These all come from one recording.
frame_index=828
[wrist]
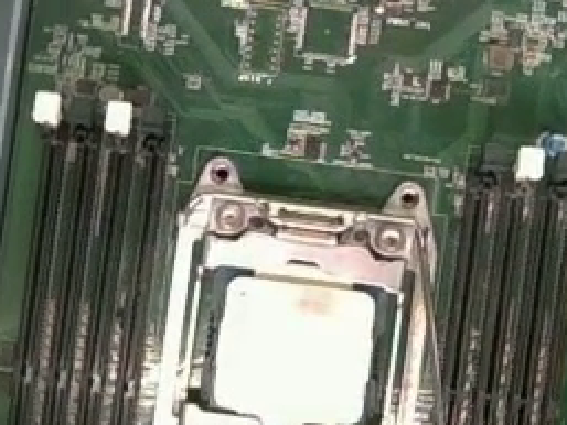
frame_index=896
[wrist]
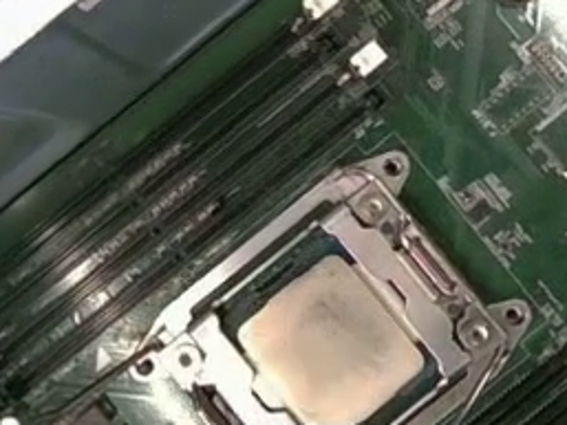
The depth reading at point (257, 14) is 25.4 cm.
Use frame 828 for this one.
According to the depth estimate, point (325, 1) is 25.5 cm from the camera.
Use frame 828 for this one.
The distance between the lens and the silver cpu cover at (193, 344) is 25.8 cm.
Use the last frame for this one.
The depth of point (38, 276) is 25.9 cm.
